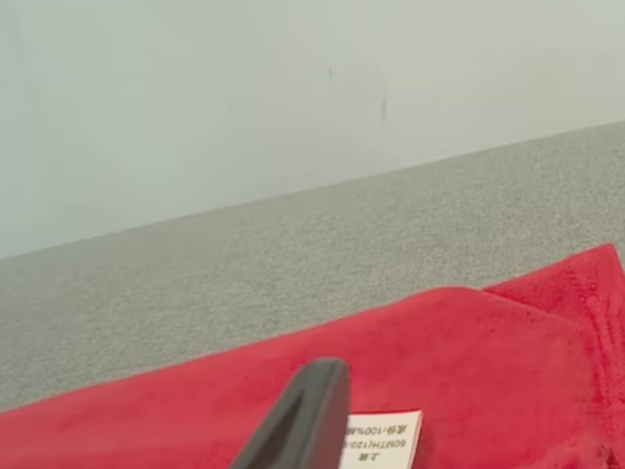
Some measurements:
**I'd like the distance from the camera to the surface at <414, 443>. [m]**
0.198 m.

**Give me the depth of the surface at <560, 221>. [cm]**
32.7 cm.

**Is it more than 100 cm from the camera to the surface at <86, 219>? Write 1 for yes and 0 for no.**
0

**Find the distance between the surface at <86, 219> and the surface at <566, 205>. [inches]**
20.5 in.

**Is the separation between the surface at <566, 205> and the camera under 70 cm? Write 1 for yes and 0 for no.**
1

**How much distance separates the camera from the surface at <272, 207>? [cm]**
48.4 cm.

